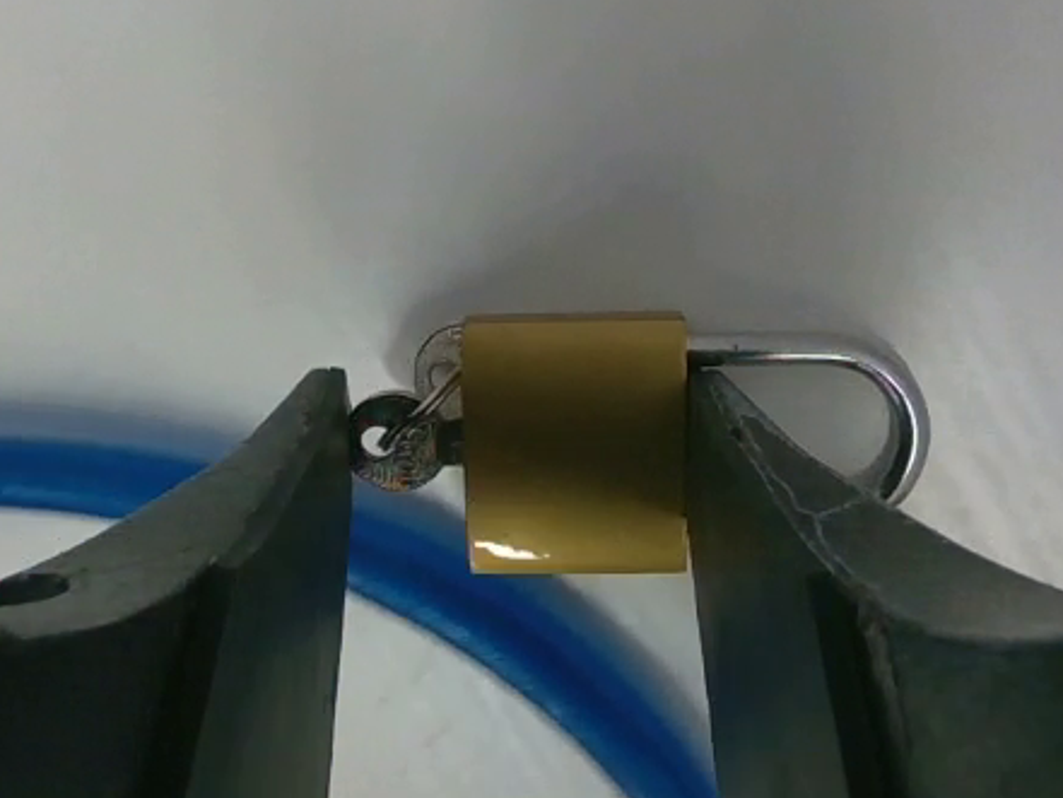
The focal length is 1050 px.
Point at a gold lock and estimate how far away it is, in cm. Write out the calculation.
Position in the image: (574, 377)
Edges: (573, 317), (573, 572)
Apparent size = 572 − 317 = 255 px
Actual size ≈ 3.7 cm
Distance from the camera = focal length × actual size ÷ apparent size = 1050 × 3.7 ÷ 255 = 15.2 cm
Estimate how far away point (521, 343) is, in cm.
14.4
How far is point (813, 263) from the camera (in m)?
0.150
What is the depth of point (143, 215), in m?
0.173
